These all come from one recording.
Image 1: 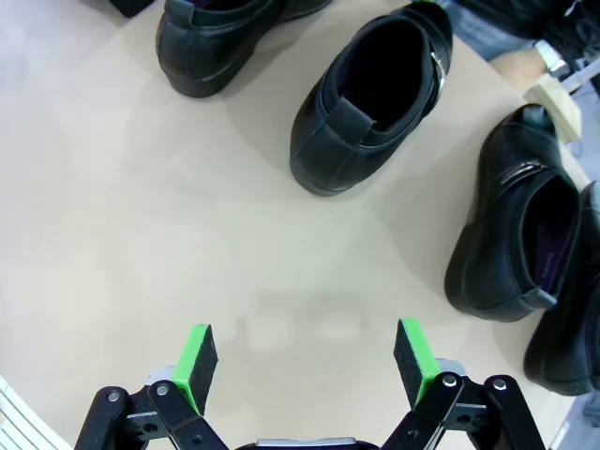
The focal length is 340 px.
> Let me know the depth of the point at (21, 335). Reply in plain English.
8.4 inches.
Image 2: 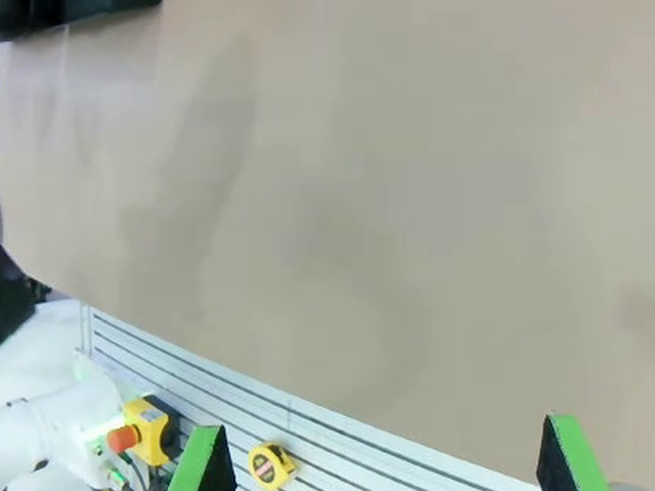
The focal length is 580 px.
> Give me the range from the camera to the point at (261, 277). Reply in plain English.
It's 19.2 inches away.
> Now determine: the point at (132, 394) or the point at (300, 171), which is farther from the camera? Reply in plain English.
The point at (132, 394).
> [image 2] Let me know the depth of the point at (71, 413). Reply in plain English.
Close to 33.1 inches.
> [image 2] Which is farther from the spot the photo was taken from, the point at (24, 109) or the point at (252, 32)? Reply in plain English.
The point at (24, 109) is further away.
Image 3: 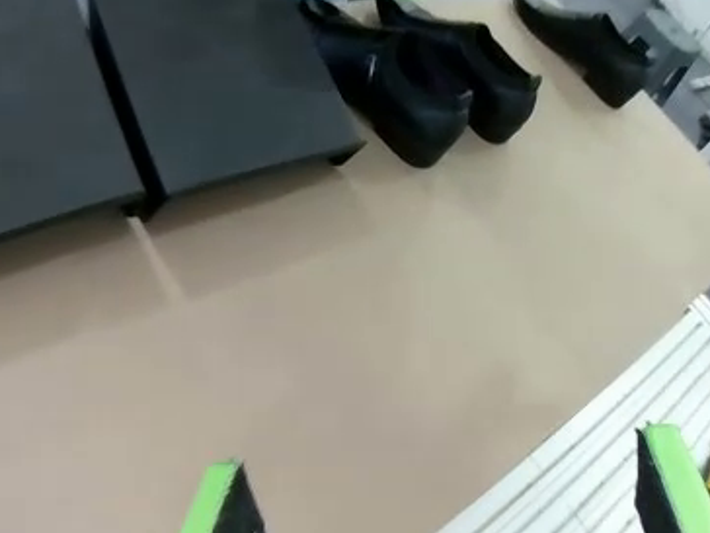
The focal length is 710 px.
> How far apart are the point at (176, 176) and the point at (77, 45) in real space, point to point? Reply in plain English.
I'd say 5.8 inches.
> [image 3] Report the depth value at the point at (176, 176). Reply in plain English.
The camera is 22.4 inches from the point at (176, 176).
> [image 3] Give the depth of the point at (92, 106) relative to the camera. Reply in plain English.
Maybe 21.7 inches.
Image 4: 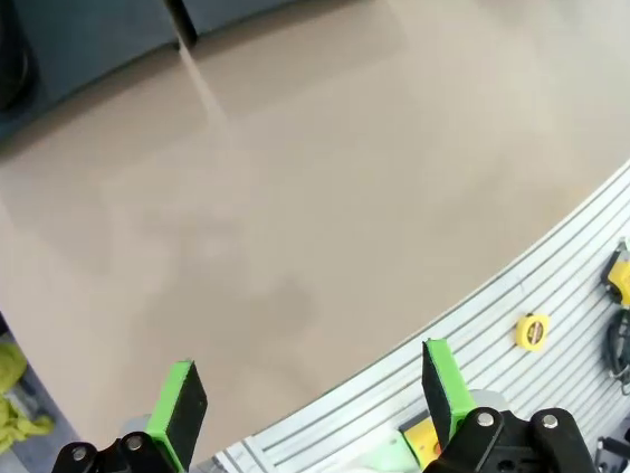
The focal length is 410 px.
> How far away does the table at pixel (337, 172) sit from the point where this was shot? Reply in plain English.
15.2 inches.
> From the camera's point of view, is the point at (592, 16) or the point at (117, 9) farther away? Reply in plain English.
The point at (592, 16) lies farther out.
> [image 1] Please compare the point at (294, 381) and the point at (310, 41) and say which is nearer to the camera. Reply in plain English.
It looks like the point at (294, 381) is nearer.
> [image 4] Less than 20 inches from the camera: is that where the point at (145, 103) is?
Yes
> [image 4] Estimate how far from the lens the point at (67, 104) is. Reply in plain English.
Depth: 12.8 inches.
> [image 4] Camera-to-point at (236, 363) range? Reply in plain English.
It's about 14.3 inches away.
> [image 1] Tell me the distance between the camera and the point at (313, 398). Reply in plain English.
It's about 9.8 inches away.
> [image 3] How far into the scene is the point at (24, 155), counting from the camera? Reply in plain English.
Roughly 19.9 inches from the viewpoint.
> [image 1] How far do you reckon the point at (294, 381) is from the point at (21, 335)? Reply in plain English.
About 9.5 inches.
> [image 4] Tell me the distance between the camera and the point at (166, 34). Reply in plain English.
11.2 inches, roughly.
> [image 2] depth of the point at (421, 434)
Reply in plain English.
15.9 inches from the camera.
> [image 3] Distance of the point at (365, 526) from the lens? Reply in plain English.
Looks like 20.9 inches.
